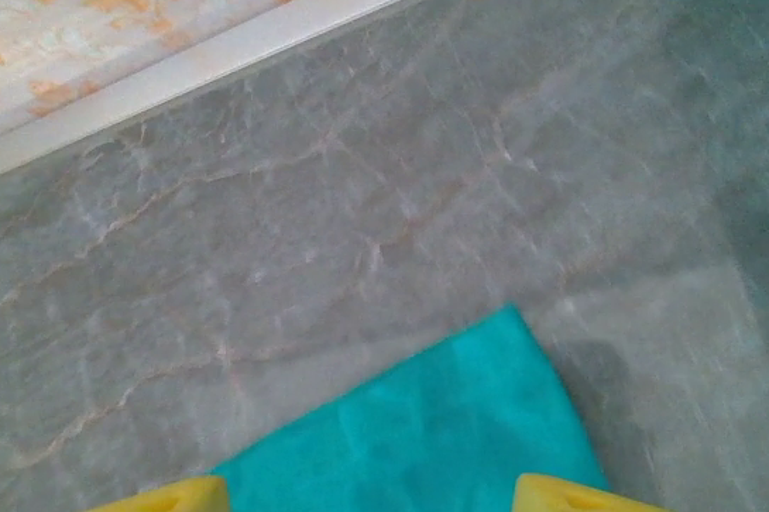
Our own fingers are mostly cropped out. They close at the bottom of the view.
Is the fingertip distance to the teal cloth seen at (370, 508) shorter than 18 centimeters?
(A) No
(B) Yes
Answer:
(B) Yes
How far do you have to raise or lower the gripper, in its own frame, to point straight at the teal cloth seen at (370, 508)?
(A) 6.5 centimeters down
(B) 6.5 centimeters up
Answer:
(A) 6.5 centimeters down
